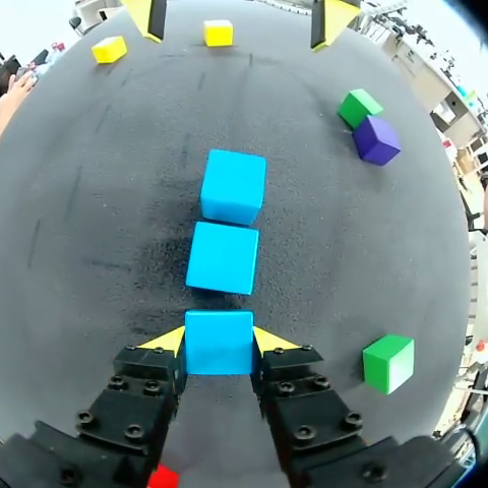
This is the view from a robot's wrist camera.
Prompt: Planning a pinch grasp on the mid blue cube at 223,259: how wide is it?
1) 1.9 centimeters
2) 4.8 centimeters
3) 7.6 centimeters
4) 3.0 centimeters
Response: 4

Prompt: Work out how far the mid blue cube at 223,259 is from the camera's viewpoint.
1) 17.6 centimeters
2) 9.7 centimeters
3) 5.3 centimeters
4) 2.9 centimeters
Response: 2

